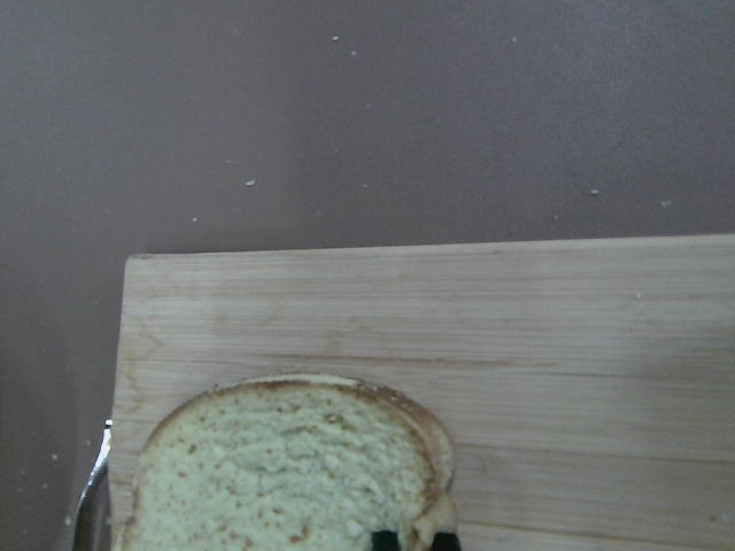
Depth-wise, the surface at x=173, y=371 or the surface at x=68, y=254: which comes first?
[1] the surface at x=68, y=254
[2] the surface at x=173, y=371
[2]
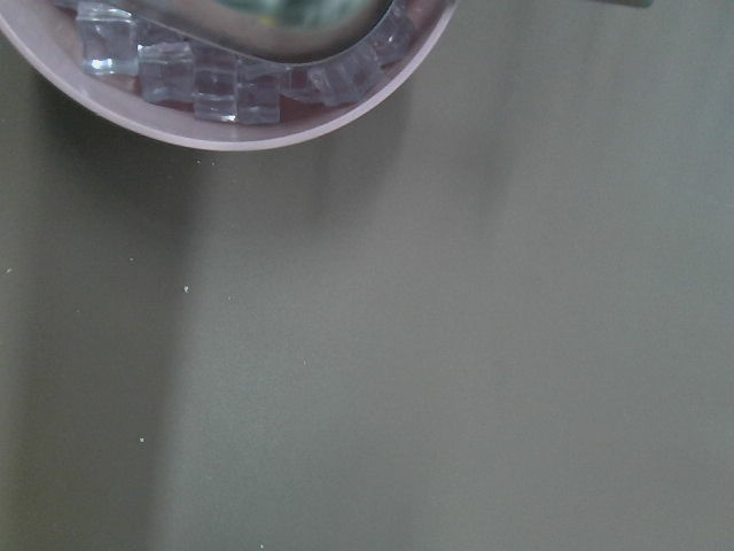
Depth-wise, the surface at x=150, y=79 or the surface at x=369, y=375: which comes first?
[1] the surface at x=150, y=79
[2] the surface at x=369, y=375
[1]
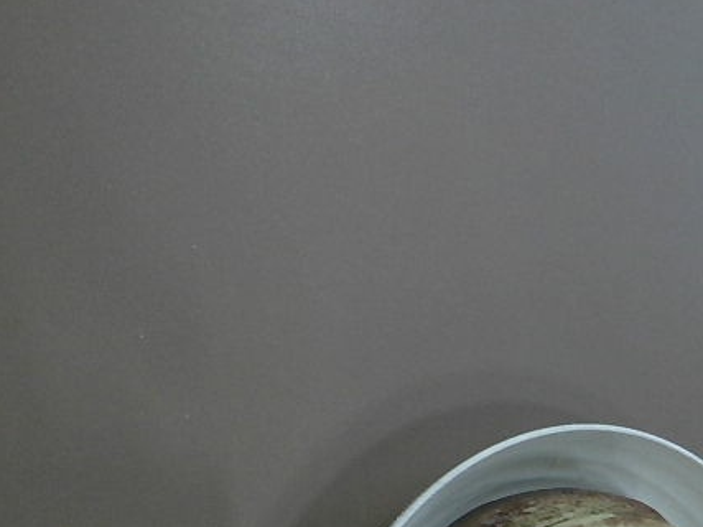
Depth-wise, the surface at x=13, y=506 or the surface at x=114, y=84: which comes first?
[1] the surface at x=13, y=506
[2] the surface at x=114, y=84
[1]
